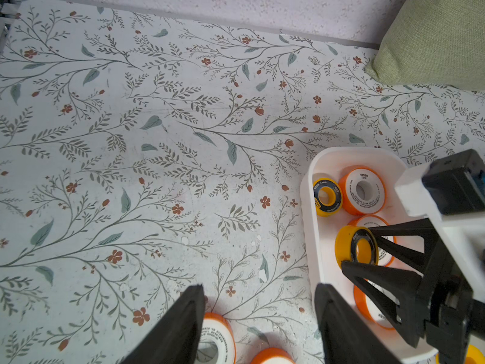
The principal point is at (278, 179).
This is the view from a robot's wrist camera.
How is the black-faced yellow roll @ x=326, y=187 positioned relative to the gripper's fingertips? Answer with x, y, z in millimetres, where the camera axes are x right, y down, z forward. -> (94, -40, 218)
